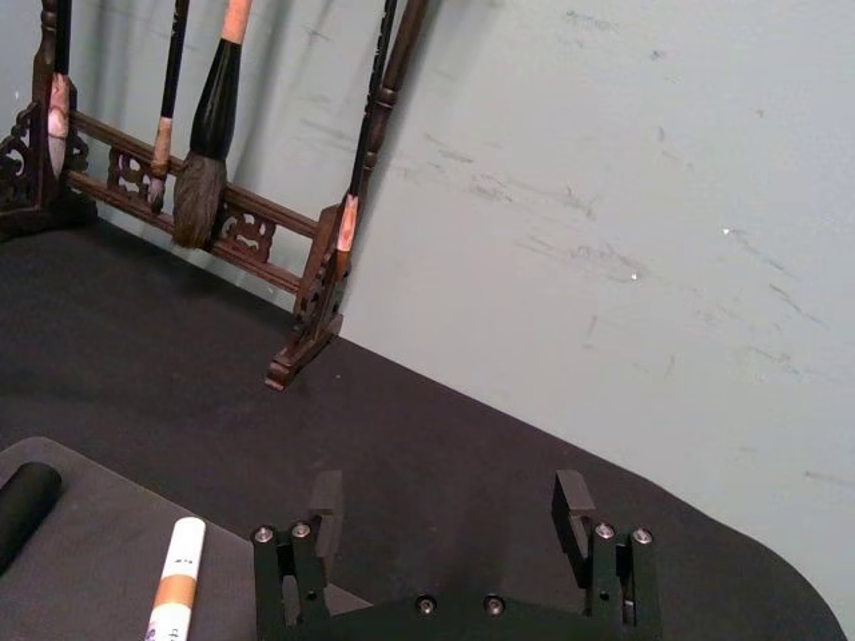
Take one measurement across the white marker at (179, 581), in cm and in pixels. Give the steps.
Physical size ~ 1.4 cm
Endpoints: (162, 577), (195, 585)
Size in the image = sqrt((195 - 162)**2 + (585 - 577)**2) = 34 px
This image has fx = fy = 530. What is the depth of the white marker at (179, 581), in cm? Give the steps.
Depth = focal length * physical size / size in the image = 530 * 1.4 / 34 = 21.8 cm
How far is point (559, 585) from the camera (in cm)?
29.9
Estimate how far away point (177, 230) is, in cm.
36.6
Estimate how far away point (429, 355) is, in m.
0.43
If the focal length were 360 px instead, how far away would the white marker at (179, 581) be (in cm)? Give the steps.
Depth = focal length * physical size / size in the image = 360 * 1.4 / 34 = 14.8 cm
